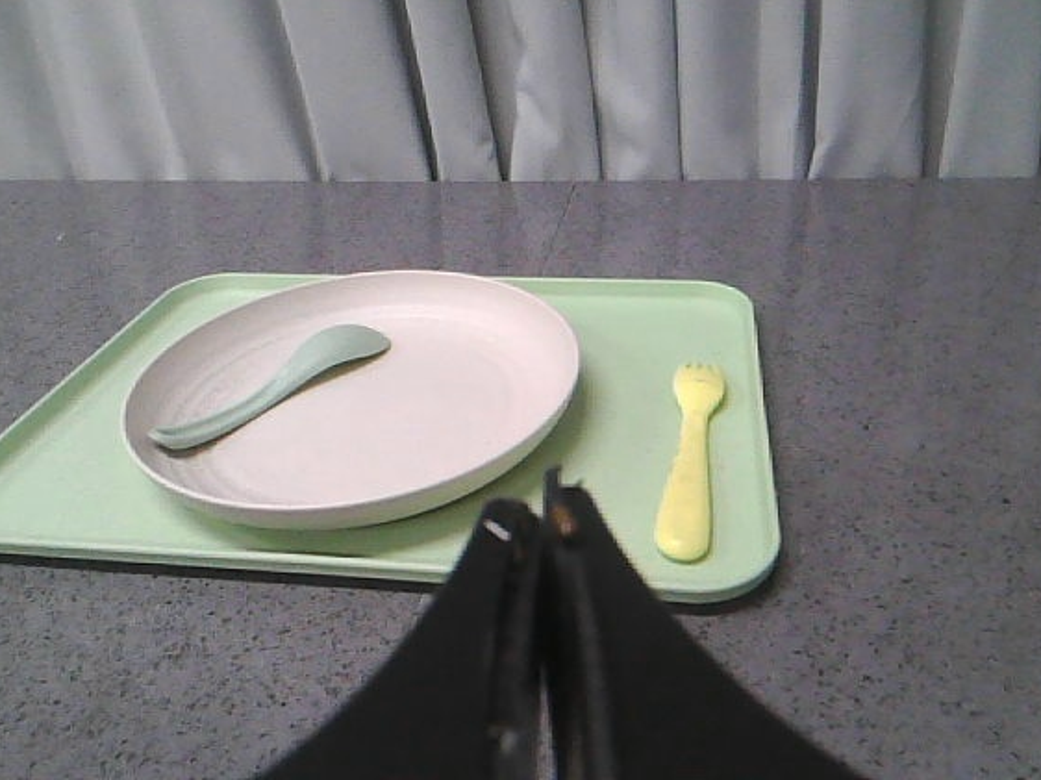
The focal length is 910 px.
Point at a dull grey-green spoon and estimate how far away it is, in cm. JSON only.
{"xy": [271, 384], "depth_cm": 48.9}
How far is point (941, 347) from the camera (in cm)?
50.5
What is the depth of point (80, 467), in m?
0.452
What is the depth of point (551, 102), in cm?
77.0
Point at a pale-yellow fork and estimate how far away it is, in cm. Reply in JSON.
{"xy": [693, 456], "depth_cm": 41.9}
